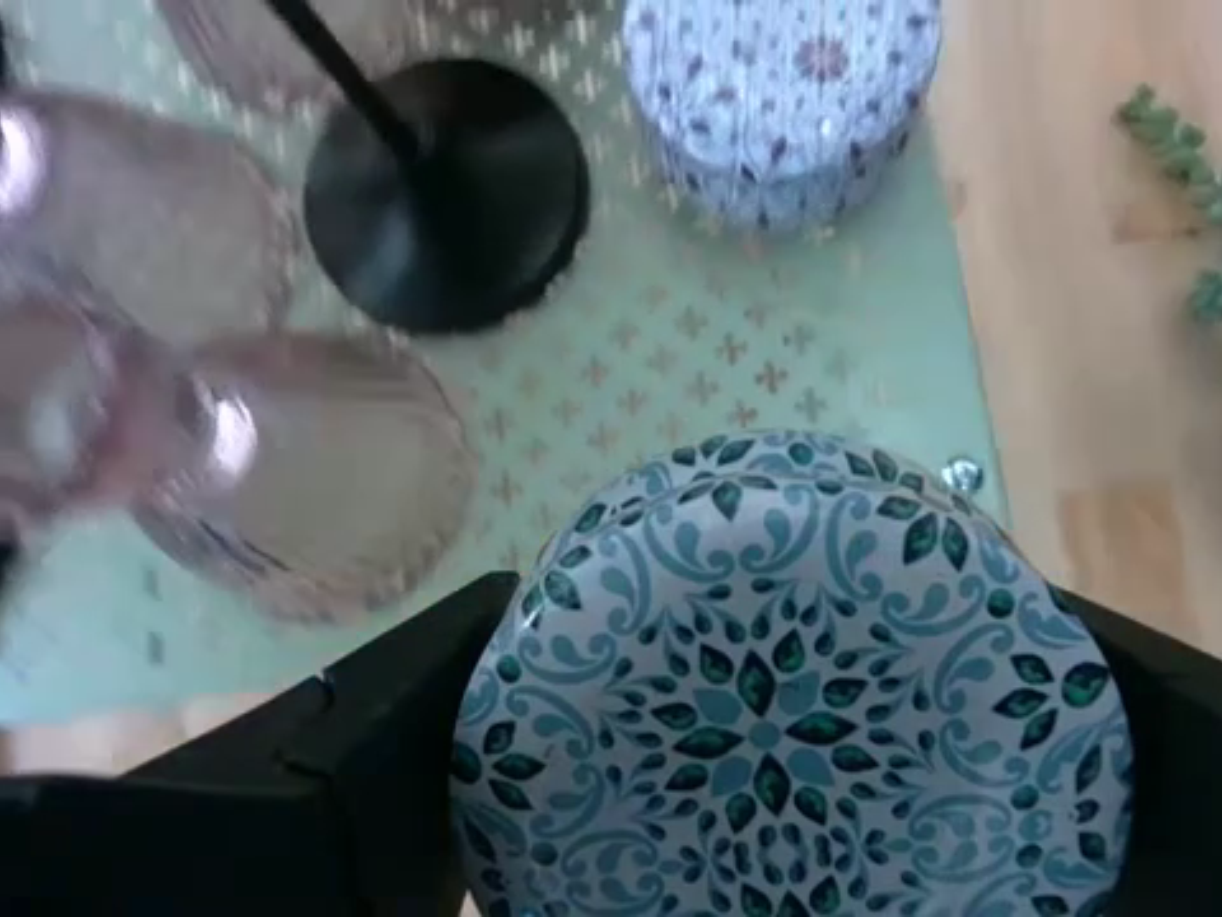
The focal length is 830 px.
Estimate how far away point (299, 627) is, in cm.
19.0
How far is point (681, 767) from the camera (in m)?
0.072
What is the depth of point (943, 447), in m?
0.186
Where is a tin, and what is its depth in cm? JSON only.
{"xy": [780, 90], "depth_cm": 15.6}
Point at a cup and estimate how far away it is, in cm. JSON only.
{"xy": [785, 689], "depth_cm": 7.0}
